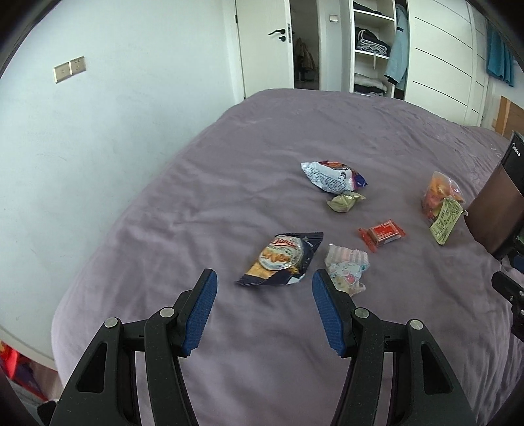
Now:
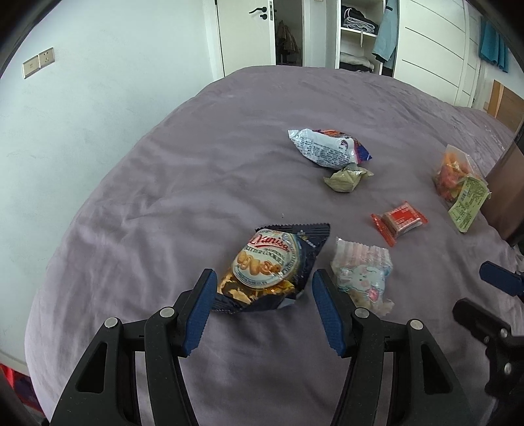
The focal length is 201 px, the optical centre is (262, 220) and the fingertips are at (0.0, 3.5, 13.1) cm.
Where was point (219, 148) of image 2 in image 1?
[246, 172]
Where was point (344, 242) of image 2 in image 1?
[335, 246]
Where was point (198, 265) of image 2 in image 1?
[235, 258]
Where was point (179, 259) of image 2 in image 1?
[221, 254]
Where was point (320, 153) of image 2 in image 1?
[324, 182]
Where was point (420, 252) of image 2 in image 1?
[398, 258]
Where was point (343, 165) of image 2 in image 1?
[341, 191]
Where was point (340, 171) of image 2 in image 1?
[339, 196]
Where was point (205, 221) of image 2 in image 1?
[239, 229]
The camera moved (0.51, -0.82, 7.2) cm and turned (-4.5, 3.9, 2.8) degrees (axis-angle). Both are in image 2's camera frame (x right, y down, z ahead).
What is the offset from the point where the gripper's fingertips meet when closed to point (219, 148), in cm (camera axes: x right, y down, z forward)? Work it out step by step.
In image 1: (246, 172)
Lens distortion: too large to triangulate
Depth by eye ~ 24.9 cm
Right of the camera ~ -5.7 cm
Down from the camera ~ -9.6 cm
Offset = (right, down, depth) - fingertips = (-5.7, -9.6, 24.9) - (0.0, 3.5, 13.1) = (-5.7, -13.1, 11.8) cm
Between the fingers? no
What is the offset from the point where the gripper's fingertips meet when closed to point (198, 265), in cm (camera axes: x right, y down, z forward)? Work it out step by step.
In image 1: (235, 258)
Lens distortion: too large to triangulate
Depth by eye ~ 14.8 cm
Right of the camera ~ -5.0 cm
Down from the camera ~ 3.4 cm
Offset = (right, down, depth) - fingertips = (-5.0, 3.4, 14.8) - (0.0, 3.5, 13.1) = (-5.0, -0.1, 1.7) cm
Between the fingers? no
